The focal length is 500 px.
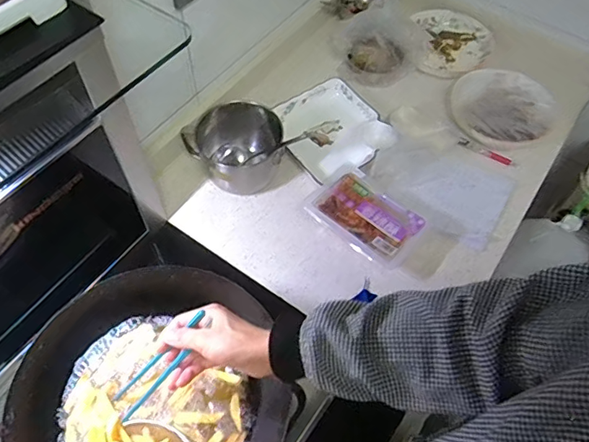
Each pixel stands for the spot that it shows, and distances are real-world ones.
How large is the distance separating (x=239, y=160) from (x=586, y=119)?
2.627ft

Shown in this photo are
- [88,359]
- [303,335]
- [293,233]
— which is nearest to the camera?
[303,335]

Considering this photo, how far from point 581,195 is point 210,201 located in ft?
2.412

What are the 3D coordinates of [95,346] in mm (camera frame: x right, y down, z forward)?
(-264, 166, 662)

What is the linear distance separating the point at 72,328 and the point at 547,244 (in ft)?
2.983

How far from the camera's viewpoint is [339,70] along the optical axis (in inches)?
41.15

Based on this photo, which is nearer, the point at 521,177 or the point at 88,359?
the point at 88,359

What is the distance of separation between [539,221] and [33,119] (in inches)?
37.34

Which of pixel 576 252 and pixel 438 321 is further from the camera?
pixel 576 252

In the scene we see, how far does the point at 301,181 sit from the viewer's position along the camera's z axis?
2.896 feet

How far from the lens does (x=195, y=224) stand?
2.760 ft

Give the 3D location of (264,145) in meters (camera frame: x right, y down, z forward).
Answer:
(-0.055, -0.137, 0.893)

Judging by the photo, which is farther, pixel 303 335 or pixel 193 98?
pixel 193 98

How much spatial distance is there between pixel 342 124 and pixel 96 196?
18.25 inches

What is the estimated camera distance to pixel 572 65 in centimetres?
104.7

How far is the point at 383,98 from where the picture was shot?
3.444ft

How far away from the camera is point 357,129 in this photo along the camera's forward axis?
93.8cm

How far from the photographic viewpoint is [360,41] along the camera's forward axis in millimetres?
975

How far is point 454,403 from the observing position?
0.443 meters

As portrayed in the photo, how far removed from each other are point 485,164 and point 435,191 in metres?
0.126

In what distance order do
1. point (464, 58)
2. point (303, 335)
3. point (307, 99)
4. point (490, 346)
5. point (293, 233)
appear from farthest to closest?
point (464, 58)
point (307, 99)
point (293, 233)
point (303, 335)
point (490, 346)

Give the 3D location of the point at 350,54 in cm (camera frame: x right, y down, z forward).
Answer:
(11.3, -33.8, 100.0)

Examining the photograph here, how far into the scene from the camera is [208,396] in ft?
2.103
